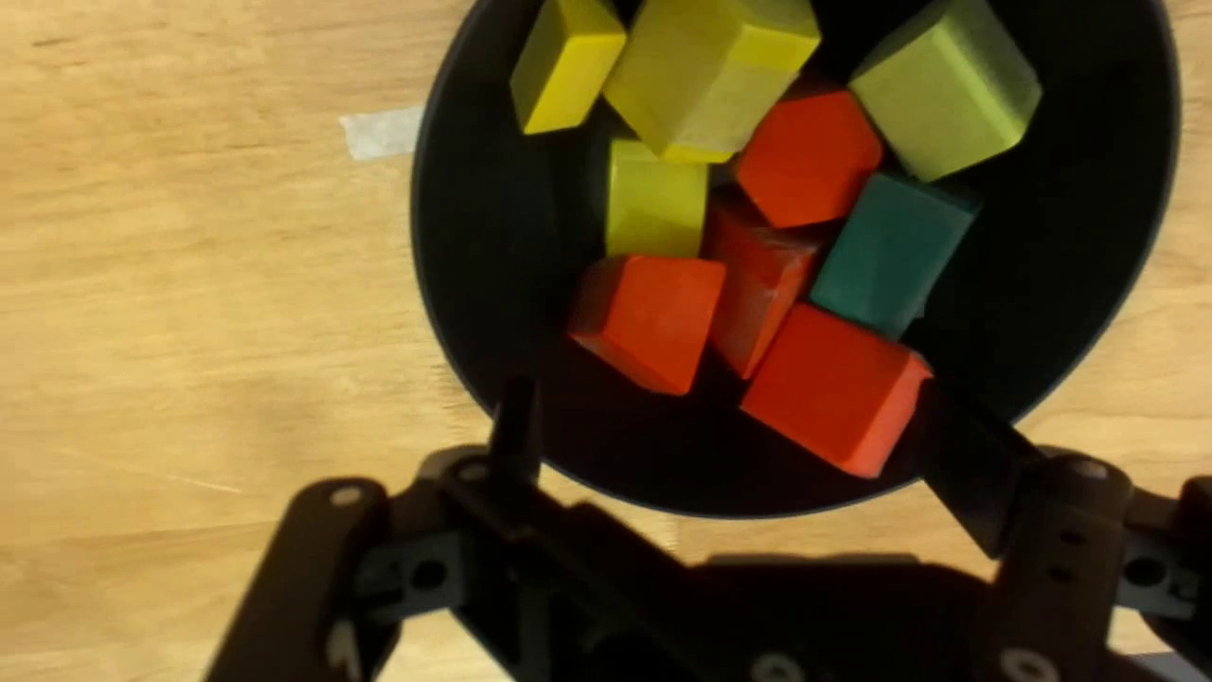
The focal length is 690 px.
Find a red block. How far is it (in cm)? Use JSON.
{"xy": [825, 389], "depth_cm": 19.8}
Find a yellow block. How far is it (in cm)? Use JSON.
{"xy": [656, 203], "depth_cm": 19.9}
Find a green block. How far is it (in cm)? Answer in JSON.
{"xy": [890, 250], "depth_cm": 18.8}
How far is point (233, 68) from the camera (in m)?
0.20
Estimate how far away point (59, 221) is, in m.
0.22
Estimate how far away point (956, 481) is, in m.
0.14
